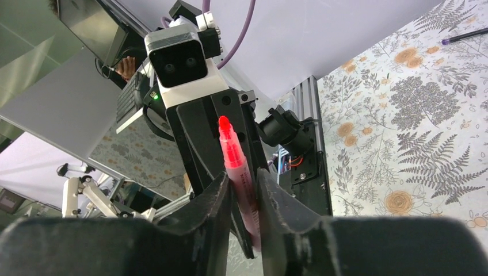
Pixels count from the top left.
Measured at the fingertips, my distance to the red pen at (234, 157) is 3 cm.
